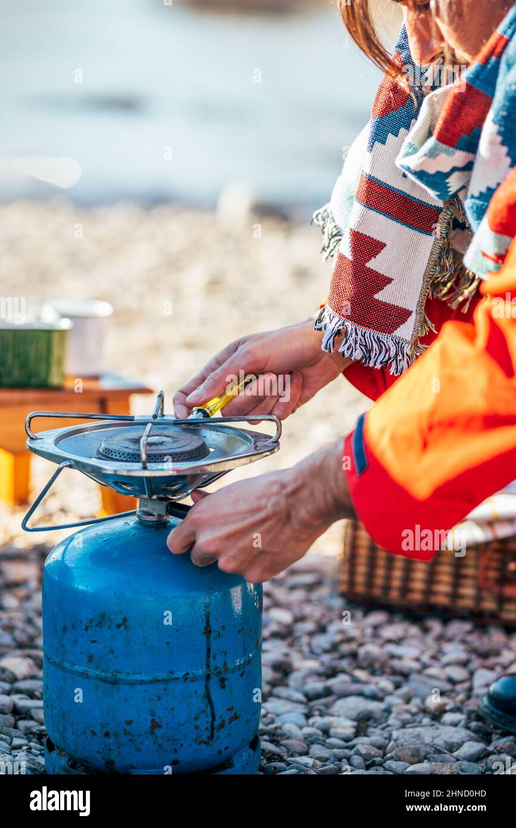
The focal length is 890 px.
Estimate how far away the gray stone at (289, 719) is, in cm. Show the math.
Endpoints: (276, 717), (306, 721)
Physical size ≈ 8.3 cm
Size in pixels = sqrt((306 - 276)^2 + (721 - 717)^2) = 30 px
Distance from the camera = focal length * physical size / size in pixels = 890 * 8.3 / 30 = 246.2 cm
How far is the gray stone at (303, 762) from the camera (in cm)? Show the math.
Endpoints: (288, 758), (318, 766)
Physical size ≈ 7.4 cm
Size in pixels = sqrt((318 - 288)^2 + (766 - 758)^2) = 31 px
Distance from the camera = focal length * physical size / size in pixels = 890 * 7.4 / 31 = 212.5 cm
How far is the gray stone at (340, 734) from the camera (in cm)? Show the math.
Endpoints: (329, 732), (355, 734)
Physical size ≈ 7.0 cm
Size in pixels = sqrt((355 - 329)^2 + (734 - 732)^2) = 26 px
Distance from the camera = focal length * physical size / size in pixels = 890 * 7.0 / 26 = 239.6 cm
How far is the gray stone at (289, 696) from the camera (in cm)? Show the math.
Endpoints: (272, 692), (307, 700)
Physical size ≈ 10.3 cm
Size in pixels = sqrt((307 - 272)^2 + (700 - 692)^2) = 36 px
Distance from the camera = focal length * physical size / size in pixels = 890 * 10.3 / 36 = 254.6 cm
